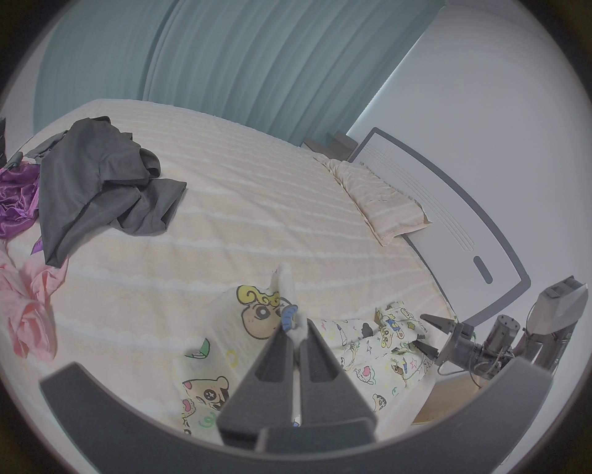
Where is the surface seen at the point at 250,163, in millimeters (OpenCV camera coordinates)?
(-156, -260, 526)

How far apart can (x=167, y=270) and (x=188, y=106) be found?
1.348m

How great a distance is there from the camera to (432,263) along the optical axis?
696mm

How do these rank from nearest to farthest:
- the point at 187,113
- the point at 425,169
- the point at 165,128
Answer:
1. the point at 165,128
2. the point at 187,113
3. the point at 425,169

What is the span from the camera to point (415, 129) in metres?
0.814

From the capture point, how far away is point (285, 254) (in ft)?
1.071

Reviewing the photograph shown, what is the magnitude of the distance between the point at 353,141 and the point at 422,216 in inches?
37.58

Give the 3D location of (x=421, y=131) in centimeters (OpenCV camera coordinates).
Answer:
(85.8, -71.5, 78.0)

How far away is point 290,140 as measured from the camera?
1.362m

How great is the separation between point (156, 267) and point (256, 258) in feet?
0.539

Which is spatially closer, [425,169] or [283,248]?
[283,248]

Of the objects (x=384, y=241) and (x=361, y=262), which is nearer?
(x=361, y=262)

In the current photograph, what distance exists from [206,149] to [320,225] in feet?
1.487

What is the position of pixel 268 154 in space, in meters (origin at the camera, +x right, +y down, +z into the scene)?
(-0.119, -0.369, 0.665)

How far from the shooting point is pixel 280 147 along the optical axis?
0.847 meters

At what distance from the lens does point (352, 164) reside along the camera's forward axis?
103.5 centimetres

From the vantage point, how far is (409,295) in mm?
478

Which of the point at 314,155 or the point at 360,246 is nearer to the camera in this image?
the point at 360,246

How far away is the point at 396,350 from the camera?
258 mm

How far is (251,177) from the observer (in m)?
0.459

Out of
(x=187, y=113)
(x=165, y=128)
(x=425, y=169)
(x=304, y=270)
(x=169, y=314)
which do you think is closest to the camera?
(x=169, y=314)

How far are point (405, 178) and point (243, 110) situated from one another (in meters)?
1.277

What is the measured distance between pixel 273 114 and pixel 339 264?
130.4 centimetres
